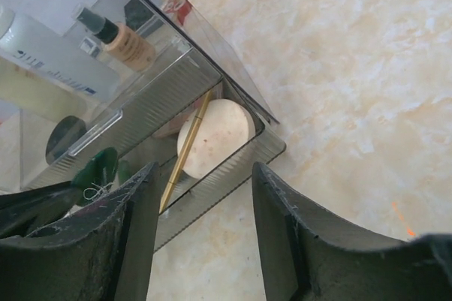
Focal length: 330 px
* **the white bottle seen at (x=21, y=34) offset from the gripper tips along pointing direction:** 18.5 cm
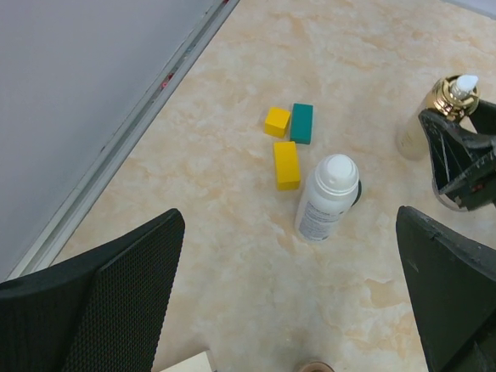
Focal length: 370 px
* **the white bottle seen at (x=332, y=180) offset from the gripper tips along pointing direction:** 8.4 cm
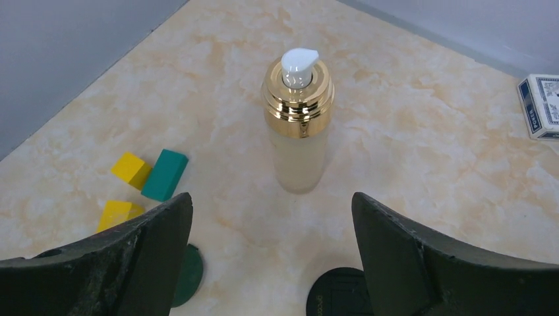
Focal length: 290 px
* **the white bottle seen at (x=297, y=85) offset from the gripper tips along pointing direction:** 4.1 cm
